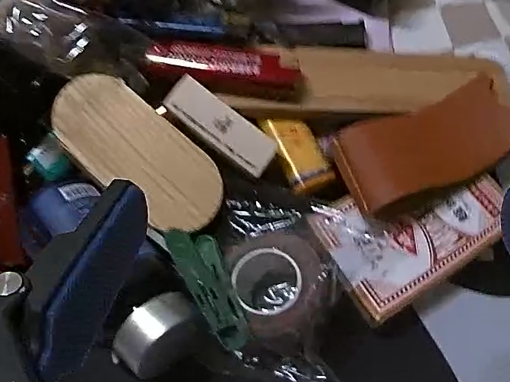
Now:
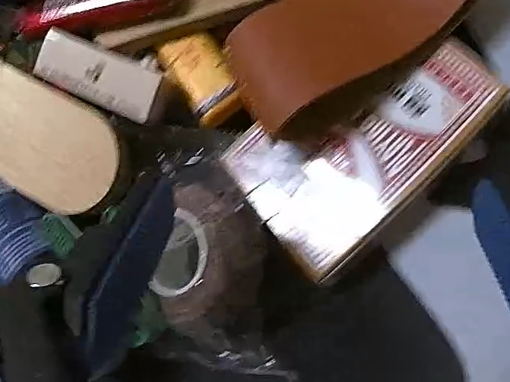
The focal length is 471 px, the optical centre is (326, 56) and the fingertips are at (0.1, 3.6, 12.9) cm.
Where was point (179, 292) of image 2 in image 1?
[270, 313]
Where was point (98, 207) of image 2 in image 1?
[196, 233]
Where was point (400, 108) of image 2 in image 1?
[451, 212]
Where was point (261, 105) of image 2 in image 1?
[364, 190]
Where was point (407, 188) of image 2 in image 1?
[446, 269]
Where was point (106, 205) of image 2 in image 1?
[202, 233]
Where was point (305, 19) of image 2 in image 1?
[399, 136]
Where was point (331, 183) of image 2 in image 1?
[396, 254]
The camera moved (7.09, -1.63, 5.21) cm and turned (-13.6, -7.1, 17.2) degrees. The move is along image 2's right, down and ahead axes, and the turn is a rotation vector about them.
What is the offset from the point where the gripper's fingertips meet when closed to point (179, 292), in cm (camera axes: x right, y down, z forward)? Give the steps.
Match in image 1: (270, 313)
Lens distortion: too large to triangulate
Estimated depth ≈ 12.7 cm
Right of the camera ≈ -4.5 cm
Down from the camera ≈ 7.3 cm
From the fingertips = (right, down, depth) − fingertips = (-4.5, 7.3, 12.7) − (0.1, 3.6, 12.9) = (-4.6, 3.7, -0.2) cm
Between the fingers? no
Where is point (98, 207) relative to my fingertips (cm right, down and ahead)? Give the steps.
Match in image 1: (196, 233)
Lens distortion: too large to triangulate
Estimated depth ≈ 15.6 cm
Right of the camera ≈ -8.6 cm
Down from the camera ≈ 5.7 cm
From the fingertips = (right, down, depth) − fingertips = (-8.6, 5.7, 15.6) − (0.1, 3.6, 12.9) = (-8.7, 2.1, 2.7) cm
Between the fingers? no
